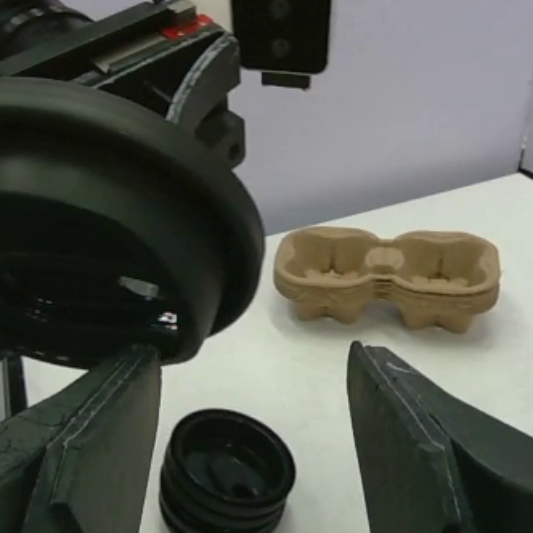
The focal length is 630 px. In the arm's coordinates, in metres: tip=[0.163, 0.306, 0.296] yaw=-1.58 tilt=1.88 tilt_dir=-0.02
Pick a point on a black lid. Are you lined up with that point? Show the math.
Black lid: pixel (227, 471)
Spot straight below the gripper: (246, 340)
Gap right in the image ≈ -0.031 m
Gap up in the image ≈ 0.171 m (measured in the arm's xy plane; from this camera angle, the point appears below the landing spot)
Image right, in the arm's axes = (cos(yaw), sin(yaw)) = (cos(-1.58), sin(-1.58)) = (-0.009, -1.000)
Image up, in the arm's axes = (-sin(yaw), cos(yaw)) = (1.000, -0.009)
Move = gap right × image right + gap up × image up = -0.031 × (-0.009, -1.000) + 0.171 × (1.000, -0.009) = (0.171, 0.029) m
Goal = tip + move = (0.163, 0.306) + (0.171, 0.029) = (0.334, 0.335) m
Length of the move = √(0.171² + 0.029²) = 0.173 m
Lined up (within 0.02 m)? 0.173 ≥ 0.02, so no
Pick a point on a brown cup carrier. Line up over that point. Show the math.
Brown cup carrier: pixel (334, 291)
Spot straight below the gripper: (246, 340)
Gap right in the image ≈ 0.062 m
Gap up in the image ≈ 0.368 m
Image right, in the arm's axes = (cos(yaw), sin(yaw)) = (cos(-1.58), sin(-1.58)) = (-0.009, -1.000)
Image up, in the arm's axes = (-sin(yaw), cos(yaw)) = (1.000, -0.009)
Move = gap right × image right + gap up × image up = 0.062 × (-0.009, -1.000) + 0.368 × (1.000, -0.009) = (0.367, -0.065) m
Goal = tip + move = (0.163, 0.306) + (0.367, -0.065) = (0.530, 0.241) m
Length of the move = √(0.367² + (-0.065)²) = 0.373 m
Lined up before the move (within 0.02 m)? 0.373 ≥ 0.02, so no
